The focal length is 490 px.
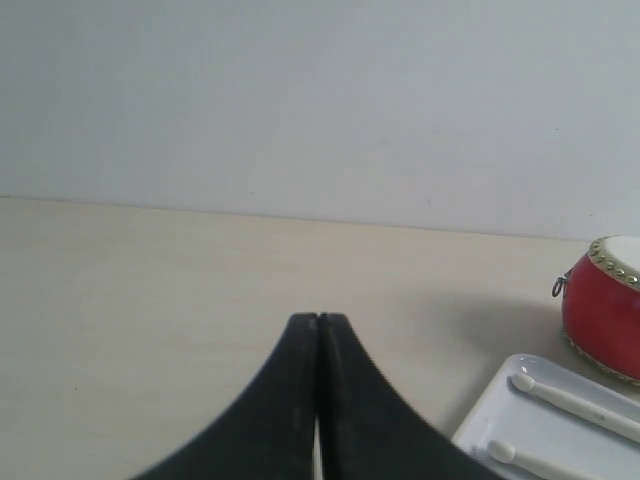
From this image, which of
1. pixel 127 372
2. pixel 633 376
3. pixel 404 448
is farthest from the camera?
pixel 633 376

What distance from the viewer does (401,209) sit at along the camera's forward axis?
0.70 m

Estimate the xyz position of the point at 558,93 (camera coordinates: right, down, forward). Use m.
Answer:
(0.306, -0.158, 0.632)

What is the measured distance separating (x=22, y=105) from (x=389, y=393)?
64.7 cm

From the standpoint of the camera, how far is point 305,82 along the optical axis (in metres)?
0.60

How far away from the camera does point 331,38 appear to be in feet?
1.90

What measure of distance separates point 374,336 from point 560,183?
39.9 cm

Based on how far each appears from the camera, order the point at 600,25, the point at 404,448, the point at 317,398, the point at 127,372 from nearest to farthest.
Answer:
the point at 404,448, the point at 317,398, the point at 127,372, the point at 600,25

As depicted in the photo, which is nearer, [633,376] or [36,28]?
[633,376]

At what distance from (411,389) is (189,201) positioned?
0.40 meters

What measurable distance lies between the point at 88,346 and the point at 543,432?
0.37 m

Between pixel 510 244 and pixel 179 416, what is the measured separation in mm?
522

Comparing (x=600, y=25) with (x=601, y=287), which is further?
(x=600, y=25)

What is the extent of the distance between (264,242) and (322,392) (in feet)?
1.73

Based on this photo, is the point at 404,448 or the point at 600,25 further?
the point at 600,25

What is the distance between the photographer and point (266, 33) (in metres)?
0.57

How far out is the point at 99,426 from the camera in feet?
1.12

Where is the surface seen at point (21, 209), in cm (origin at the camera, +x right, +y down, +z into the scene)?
(-37.4, -1.0, 62.7)

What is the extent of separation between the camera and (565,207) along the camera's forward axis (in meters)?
0.72

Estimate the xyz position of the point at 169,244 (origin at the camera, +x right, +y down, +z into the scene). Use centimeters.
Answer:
(-17.7, 3.2, 58.8)

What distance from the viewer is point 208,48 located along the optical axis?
1.884ft

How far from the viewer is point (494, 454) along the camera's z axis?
360mm

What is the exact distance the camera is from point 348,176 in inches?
26.29
